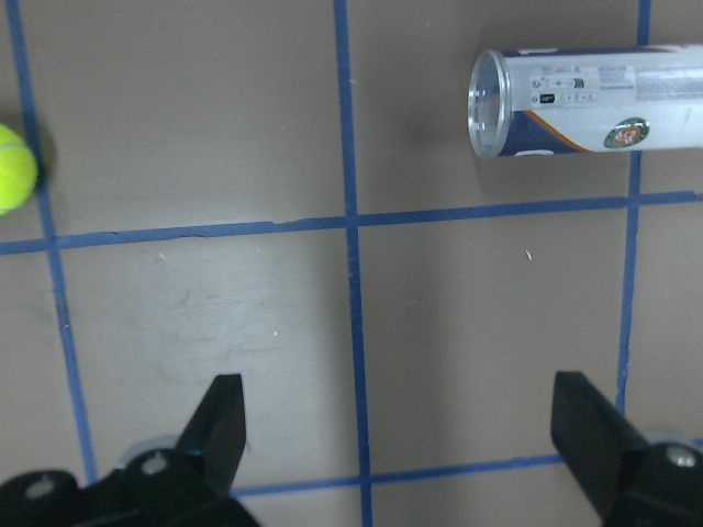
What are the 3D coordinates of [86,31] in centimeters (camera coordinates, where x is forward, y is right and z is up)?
(37.7, -20.2, 17.0)

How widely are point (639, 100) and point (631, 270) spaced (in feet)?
0.54

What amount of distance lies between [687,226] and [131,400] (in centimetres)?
50.2

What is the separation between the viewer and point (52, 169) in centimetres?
39.4

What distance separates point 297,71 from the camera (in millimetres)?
395

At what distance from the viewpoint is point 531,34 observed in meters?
0.40

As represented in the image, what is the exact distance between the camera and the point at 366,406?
0.46 meters

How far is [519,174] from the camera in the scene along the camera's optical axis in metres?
0.42

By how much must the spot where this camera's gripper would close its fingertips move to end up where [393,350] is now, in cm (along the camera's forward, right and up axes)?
(28.8, 1.7, -3.9)

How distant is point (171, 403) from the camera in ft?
1.45

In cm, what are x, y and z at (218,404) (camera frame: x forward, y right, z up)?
(12.6, -3.5, -3.5)

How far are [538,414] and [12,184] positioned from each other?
18.26 inches

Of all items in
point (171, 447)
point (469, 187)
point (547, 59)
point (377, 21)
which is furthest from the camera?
point (469, 187)

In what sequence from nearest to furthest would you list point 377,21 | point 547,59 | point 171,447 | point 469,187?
1. point 171,447
2. point 547,59
3. point 377,21
4. point 469,187

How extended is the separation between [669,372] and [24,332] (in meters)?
0.56

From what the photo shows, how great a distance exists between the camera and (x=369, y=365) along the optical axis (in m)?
0.45

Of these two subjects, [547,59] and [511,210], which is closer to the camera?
[547,59]

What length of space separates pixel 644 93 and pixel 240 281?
1.075 feet

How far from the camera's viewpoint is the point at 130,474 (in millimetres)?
96

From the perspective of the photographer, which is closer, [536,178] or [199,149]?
[199,149]

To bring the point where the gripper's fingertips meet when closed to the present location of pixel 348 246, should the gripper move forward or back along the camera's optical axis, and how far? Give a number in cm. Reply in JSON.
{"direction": "forward", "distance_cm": 26.6}

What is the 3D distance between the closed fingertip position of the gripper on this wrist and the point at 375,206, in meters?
0.27

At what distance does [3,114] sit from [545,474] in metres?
0.55

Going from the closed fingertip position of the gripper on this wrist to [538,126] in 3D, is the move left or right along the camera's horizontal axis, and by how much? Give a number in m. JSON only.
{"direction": "right", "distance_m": 0.109}

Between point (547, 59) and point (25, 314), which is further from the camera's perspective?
point (25, 314)

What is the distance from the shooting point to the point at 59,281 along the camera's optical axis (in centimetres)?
41.2

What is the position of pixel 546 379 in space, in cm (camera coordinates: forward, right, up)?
(46.5, 16.8, -10.7)
